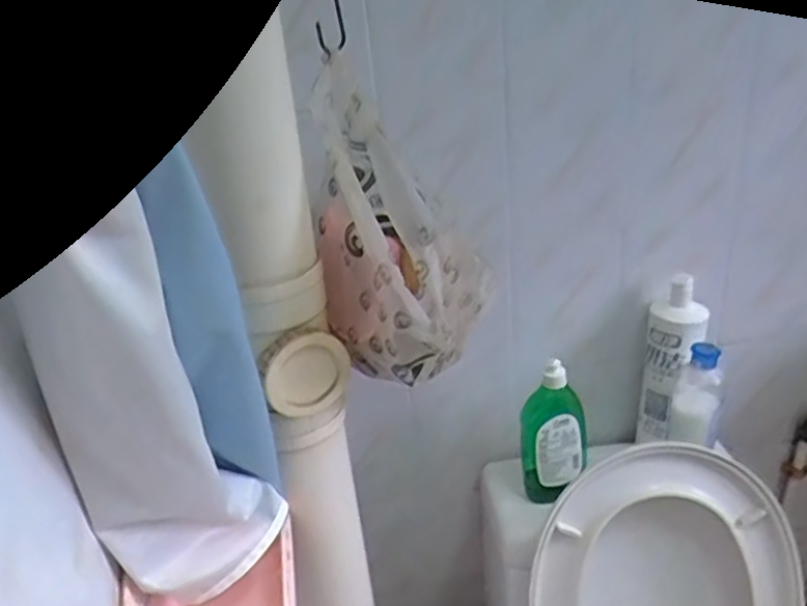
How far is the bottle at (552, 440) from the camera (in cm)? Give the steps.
Edge pixels: (551, 359), (555, 500)
Real size ~ 18.8 cm
Size in the image = sqrt((555 - 551)**2 + (500 - 359)**2) = 141 px
Focal length ~ 700 px
Distance from the camera = focal length * real size / size in the image = 700 * 18.8 / 141 = 93.3 cm
